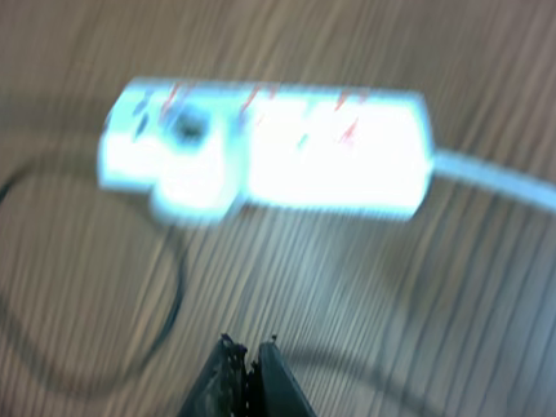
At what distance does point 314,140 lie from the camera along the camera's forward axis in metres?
0.243

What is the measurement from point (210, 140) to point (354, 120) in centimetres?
8.1

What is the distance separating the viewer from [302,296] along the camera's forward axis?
274 mm

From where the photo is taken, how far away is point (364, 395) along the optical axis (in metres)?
0.267

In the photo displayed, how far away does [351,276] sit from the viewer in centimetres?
26.7

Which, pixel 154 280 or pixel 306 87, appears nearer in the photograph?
pixel 306 87

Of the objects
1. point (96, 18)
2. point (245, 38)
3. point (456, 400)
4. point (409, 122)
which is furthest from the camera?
point (96, 18)

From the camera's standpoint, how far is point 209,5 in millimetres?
287

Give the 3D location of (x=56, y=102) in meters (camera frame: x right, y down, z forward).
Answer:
(-0.171, -0.082, 0.313)

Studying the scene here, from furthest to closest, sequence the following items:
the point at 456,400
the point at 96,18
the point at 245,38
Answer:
the point at 96,18 > the point at 245,38 > the point at 456,400

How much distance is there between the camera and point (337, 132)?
241 millimetres

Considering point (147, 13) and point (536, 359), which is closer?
point (536, 359)

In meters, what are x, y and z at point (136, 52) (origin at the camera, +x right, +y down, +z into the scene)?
(-0.103, -0.114, 0.298)

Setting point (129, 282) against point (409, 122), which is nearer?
point (409, 122)

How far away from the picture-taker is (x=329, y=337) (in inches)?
10.67

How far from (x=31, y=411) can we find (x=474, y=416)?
0.322m

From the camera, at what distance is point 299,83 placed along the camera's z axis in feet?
0.895

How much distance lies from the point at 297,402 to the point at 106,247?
0.272 metres

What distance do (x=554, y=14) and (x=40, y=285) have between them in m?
0.389

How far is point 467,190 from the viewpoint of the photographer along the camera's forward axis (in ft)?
0.827

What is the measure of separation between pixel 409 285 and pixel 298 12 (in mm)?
188

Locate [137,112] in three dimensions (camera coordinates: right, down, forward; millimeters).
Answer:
(-92, -63, 269)

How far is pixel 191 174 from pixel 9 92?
0.670 ft
